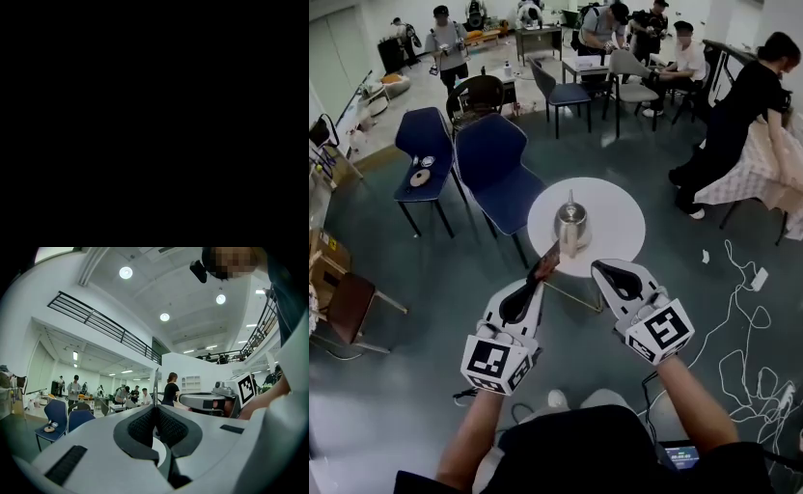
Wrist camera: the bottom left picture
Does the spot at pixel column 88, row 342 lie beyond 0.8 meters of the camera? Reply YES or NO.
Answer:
YES.
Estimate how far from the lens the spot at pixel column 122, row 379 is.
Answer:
About 8.6 meters.
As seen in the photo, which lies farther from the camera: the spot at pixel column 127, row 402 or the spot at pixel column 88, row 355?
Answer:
I'd go with the spot at pixel column 88, row 355.
